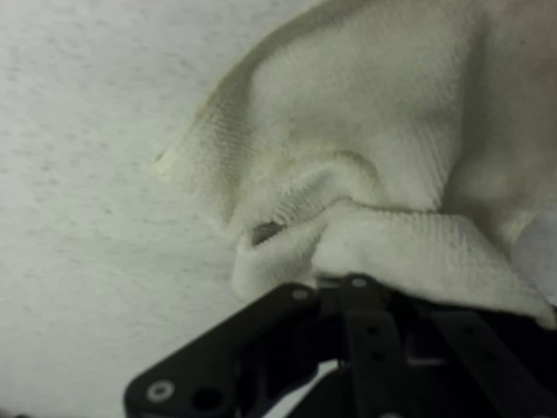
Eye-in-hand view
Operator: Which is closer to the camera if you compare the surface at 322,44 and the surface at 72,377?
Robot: the surface at 322,44
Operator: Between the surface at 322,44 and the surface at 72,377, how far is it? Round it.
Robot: about 28 cm
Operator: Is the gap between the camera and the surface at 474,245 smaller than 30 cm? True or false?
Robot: true
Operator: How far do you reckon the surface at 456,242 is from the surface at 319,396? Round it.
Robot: about 7 cm
